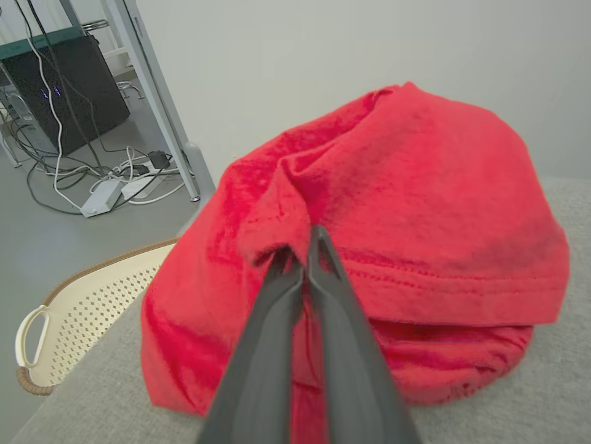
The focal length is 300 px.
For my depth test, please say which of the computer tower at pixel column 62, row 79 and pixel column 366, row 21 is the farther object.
The computer tower at pixel column 62, row 79 is deeper.
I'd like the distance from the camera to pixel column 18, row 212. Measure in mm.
Around 1118 mm.
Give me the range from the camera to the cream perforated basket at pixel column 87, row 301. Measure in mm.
It's roughly 596 mm from the lens.
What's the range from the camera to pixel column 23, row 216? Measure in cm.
Looks like 109.0 cm.
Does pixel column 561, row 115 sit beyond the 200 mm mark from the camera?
yes
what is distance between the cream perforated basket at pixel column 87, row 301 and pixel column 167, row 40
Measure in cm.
approx 52.6 cm
